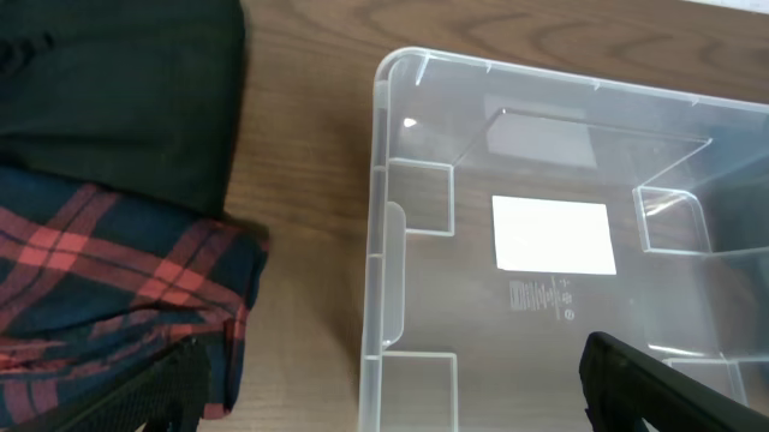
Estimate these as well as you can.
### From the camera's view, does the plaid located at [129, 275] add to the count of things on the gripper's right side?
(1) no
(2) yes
(1)

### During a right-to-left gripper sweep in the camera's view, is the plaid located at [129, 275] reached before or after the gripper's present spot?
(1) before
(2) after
(2)

